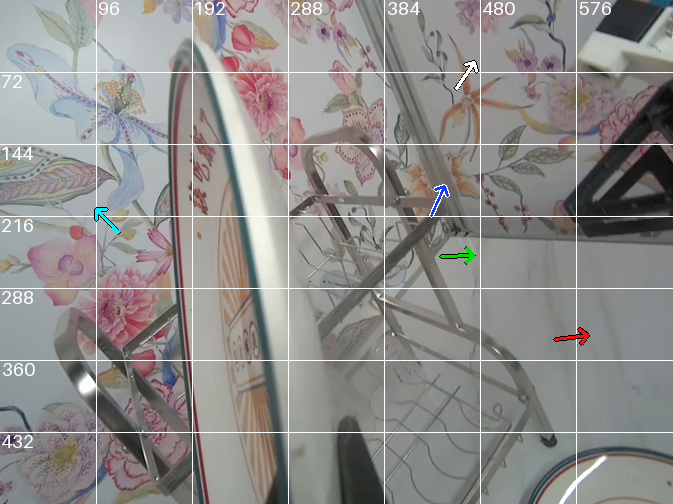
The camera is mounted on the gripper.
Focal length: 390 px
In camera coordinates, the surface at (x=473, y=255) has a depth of eight hundred forty-four millimetres.
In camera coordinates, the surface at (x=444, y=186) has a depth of nine hundred fifty-one millimetres.
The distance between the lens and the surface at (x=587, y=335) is five hundred seventy-two millimetres.
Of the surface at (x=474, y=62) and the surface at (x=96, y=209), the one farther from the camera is the surface at (x=474, y=62).
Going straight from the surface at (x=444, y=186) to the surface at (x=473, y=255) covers one hundred ninety-two millimetres.
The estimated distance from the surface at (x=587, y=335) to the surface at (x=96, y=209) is seven hundred twenty-seven millimetres.
